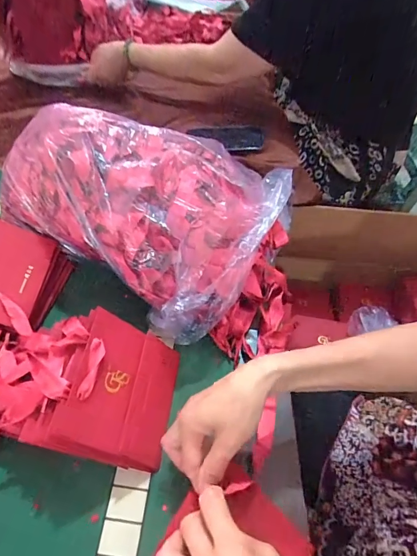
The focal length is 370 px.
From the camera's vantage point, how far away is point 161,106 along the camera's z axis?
3.007 ft

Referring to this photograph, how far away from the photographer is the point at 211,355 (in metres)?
0.51

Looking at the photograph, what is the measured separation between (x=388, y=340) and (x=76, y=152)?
429 mm

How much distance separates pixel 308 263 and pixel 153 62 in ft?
1.97

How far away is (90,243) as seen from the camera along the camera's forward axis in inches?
19.28

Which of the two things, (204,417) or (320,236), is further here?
(320,236)

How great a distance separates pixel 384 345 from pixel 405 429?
21.2 cm

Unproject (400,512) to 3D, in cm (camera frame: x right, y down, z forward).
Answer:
(21.6, 26.5, 43.3)

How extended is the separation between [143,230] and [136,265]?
0.04 m

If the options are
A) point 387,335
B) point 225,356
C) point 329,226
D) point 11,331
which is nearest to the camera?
point 387,335

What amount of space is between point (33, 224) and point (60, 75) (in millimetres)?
631

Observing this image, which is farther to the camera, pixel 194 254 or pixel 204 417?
pixel 194 254

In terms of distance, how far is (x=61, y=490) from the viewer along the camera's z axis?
0.41 m

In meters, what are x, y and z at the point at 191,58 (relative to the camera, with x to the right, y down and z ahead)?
(-0.037, -0.477, 0.810)

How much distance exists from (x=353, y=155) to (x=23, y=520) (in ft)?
2.92

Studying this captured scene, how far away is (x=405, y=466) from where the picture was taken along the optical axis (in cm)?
45.9

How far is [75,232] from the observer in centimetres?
49.4

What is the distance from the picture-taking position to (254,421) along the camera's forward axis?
0.35 meters

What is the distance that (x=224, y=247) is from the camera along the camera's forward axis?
490 millimetres

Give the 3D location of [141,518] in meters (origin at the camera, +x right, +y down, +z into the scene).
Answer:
(-0.071, 0.255, 0.395)

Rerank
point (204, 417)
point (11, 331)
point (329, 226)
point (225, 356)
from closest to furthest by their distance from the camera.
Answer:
point (204, 417) → point (11, 331) → point (225, 356) → point (329, 226)

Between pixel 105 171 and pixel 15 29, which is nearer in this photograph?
pixel 105 171

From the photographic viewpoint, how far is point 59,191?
480 millimetres
